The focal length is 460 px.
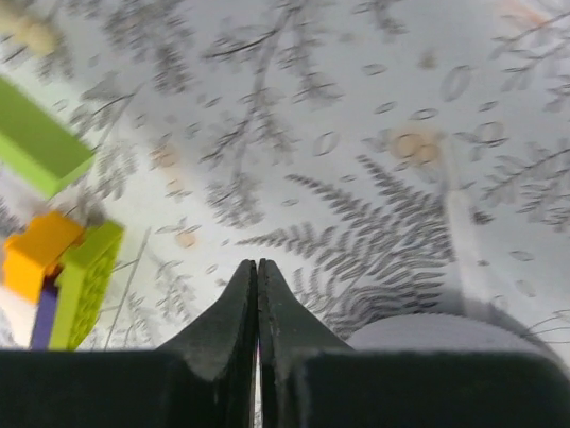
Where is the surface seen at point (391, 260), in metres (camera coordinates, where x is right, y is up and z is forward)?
(0.041, -0.018, 0.181)

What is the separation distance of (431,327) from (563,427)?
16.0 centimetres

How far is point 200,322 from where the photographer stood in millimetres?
94

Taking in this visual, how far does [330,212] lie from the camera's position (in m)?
0.18

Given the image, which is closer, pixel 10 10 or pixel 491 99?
pixel 491 99

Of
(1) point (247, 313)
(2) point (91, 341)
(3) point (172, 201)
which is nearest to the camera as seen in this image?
(1) point (247, 313)

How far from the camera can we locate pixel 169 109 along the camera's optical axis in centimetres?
17.1

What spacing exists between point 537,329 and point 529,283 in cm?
2.3

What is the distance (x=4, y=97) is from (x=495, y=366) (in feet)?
0.67

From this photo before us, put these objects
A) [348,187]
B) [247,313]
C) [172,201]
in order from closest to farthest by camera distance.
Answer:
1. [247,313]
2. [348,187]
3. [172,201]

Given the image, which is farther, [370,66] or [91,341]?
[91,341]

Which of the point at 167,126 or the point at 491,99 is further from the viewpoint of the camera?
the point at 167,126

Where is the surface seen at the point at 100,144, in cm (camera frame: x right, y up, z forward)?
(-7.9, 2.9, 19.0)

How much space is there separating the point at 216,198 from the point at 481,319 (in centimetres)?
11.6

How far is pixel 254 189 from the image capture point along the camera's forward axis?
7.11 inches

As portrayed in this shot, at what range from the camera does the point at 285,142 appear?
16.5 cm

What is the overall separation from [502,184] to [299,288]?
0.304 feet

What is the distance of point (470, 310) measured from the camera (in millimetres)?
183

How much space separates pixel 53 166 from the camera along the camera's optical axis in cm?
17.7

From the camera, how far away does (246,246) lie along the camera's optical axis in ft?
0.65

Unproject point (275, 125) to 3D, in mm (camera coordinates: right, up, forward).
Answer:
(-4, 31, 163)

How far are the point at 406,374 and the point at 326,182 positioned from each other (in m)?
0.14

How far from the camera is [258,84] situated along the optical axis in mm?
155
